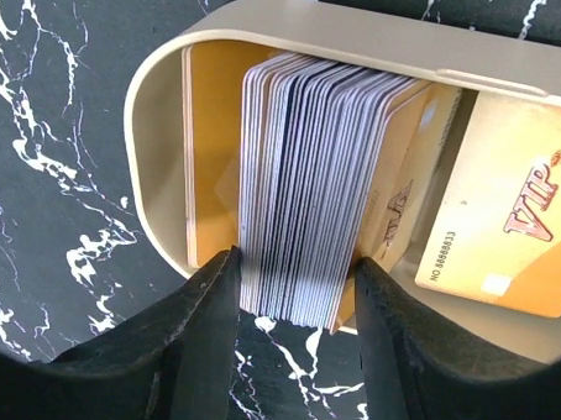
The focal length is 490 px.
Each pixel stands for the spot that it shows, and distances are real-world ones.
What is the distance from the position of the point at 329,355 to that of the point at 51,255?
0.531 ft

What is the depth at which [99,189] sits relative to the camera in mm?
229

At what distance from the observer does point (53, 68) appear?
0.192 meters

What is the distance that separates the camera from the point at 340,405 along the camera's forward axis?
288mm

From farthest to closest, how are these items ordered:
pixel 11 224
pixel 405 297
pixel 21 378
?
pixel 11 224 → pixel 405 297 → pixel 21 378

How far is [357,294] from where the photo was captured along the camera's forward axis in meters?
0.140

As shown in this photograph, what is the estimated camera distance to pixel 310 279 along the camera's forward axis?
0.463 feet

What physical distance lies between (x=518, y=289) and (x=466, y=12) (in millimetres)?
96

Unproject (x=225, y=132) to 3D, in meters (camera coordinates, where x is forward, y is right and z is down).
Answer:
(0.147, -0.016, -0.023)

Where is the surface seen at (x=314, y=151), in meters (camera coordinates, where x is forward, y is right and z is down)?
(0.116, 0.008, -0.014)

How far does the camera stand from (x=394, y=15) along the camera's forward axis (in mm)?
144

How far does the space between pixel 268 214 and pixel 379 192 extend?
0.099 ft

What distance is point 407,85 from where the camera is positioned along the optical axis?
111 mm

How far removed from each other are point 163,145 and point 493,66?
9.8 centimetres

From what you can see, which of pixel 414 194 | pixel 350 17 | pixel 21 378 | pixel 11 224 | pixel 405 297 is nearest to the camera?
pixel 21 378

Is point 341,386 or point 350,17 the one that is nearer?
point 350,17

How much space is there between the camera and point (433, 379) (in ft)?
0.196

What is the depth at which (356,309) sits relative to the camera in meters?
0.139

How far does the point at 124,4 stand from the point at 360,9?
8.1 cm

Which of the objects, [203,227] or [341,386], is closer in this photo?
[203,227]

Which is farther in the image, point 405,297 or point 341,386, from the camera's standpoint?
point 341,386

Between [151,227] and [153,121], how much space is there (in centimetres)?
3.7

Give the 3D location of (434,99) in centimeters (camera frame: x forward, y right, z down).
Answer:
(12.9, 4.2, -3.0)
